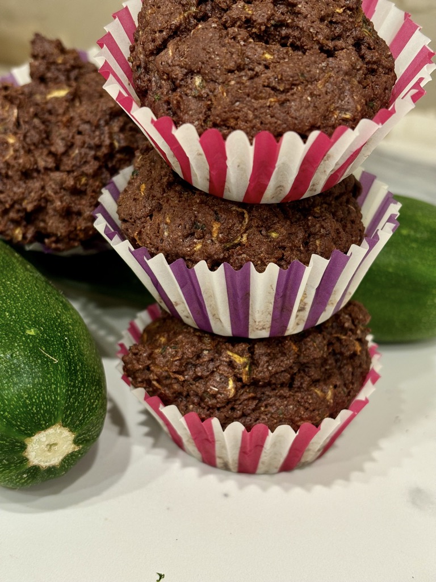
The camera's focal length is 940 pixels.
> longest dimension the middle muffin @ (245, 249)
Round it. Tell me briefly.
It's 7 cm long.
